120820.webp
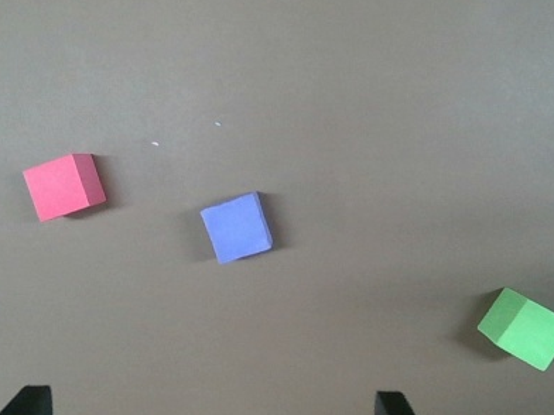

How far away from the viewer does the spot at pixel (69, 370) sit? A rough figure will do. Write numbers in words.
Sixty-six centimetres.
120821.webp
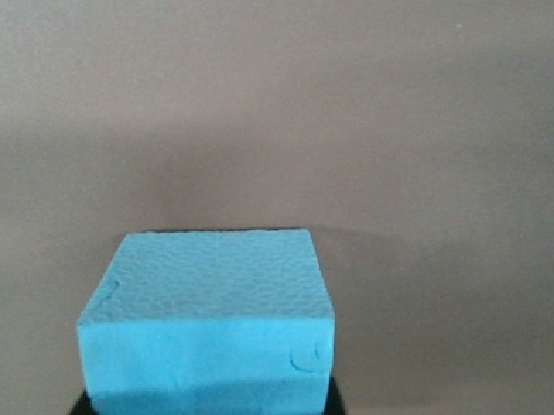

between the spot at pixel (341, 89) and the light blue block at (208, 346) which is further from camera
The spot at pixel (341, 89).
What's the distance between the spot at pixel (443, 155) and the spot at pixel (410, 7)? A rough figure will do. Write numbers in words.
Five centimetres.
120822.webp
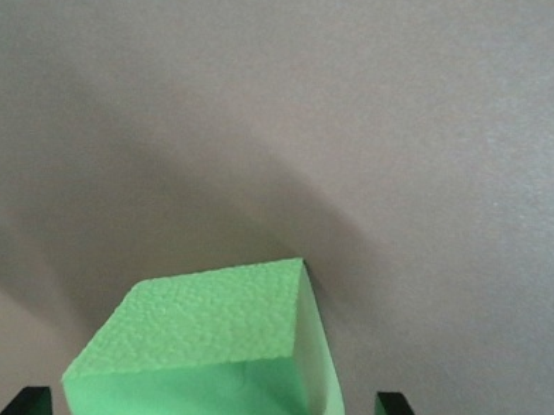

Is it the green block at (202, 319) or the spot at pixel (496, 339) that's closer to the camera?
The green block at (202, 319).
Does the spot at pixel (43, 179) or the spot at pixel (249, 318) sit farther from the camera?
The spot at pixel (43, 179).
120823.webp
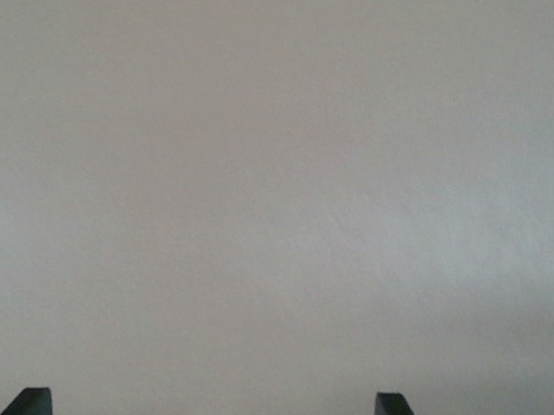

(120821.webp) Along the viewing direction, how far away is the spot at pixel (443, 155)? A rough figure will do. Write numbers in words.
Seventeen centimetres.
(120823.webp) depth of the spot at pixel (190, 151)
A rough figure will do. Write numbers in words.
Thirty-five centimetres.
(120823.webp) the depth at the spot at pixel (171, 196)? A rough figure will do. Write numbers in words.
Thirty-four centimetres.
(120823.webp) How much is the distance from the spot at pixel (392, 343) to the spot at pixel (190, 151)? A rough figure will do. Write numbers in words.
Eighteen centimetres.
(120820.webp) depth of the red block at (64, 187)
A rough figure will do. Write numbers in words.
Fifty-eight centimetres.
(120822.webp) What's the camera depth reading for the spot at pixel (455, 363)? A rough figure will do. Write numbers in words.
Nineteen centimetres.
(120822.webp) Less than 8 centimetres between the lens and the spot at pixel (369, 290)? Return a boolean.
False
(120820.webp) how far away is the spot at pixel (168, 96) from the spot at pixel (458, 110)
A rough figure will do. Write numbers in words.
Thirty-three centimetres.
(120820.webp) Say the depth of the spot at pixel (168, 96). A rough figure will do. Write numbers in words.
Sixty-three centimetres.
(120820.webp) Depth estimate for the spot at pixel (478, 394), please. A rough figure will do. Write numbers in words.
Sixty-six centimetres.
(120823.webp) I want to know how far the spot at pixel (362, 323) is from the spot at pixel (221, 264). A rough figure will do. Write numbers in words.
Ten centimetres.
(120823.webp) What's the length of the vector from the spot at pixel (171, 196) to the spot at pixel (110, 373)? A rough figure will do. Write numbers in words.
Eleven centimetres.
